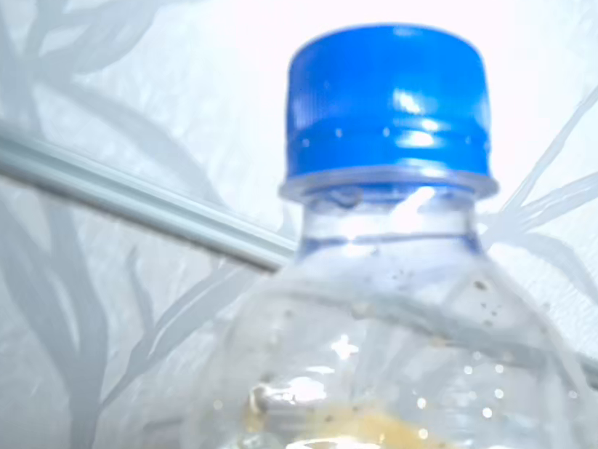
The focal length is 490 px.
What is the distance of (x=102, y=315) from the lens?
0.567m

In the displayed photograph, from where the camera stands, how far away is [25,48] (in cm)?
50.0

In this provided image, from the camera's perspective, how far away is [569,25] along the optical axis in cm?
57.5

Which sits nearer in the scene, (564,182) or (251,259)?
(251,259)

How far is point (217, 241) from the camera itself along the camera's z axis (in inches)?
21.58

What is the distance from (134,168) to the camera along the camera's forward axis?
53.8 centimetres

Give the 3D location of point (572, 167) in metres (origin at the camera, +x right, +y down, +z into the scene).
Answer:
(0.375, -0.074, 0.626)

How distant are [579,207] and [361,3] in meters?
0.393

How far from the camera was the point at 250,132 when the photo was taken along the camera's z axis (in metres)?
0.548

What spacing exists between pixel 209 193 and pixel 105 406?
0.260 m

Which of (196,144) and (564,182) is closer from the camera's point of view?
(196,144)

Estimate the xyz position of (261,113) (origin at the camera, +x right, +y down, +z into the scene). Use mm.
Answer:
(-33, -103, 546)

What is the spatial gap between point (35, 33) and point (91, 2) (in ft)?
0.172

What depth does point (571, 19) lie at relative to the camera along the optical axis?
1.881 ft

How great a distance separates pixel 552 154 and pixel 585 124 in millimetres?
58

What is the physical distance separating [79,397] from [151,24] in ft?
1.227

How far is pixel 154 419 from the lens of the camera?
60.8cm

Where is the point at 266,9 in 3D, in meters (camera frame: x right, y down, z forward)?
(-0.025, -0.190, 0.523)

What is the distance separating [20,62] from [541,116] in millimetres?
551

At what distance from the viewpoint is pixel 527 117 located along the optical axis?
59.6 cm
